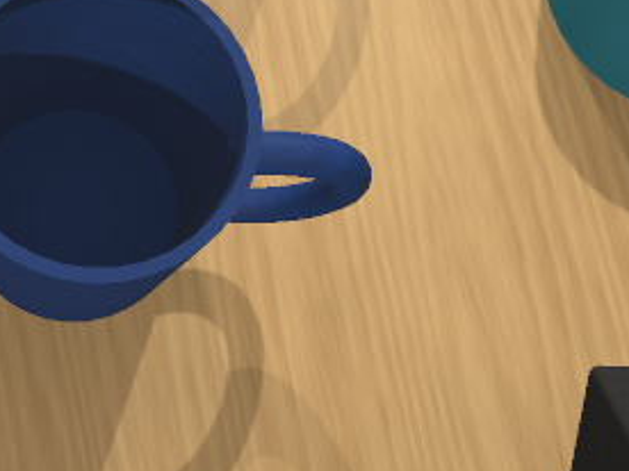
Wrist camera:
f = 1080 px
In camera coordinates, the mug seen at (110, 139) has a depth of 32 cm.
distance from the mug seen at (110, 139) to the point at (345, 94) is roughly 8 cm
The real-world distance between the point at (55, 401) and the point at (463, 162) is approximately 15 cm.
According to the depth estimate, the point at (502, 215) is 35 cm from the camera.
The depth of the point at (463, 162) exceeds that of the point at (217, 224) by 14 cm.
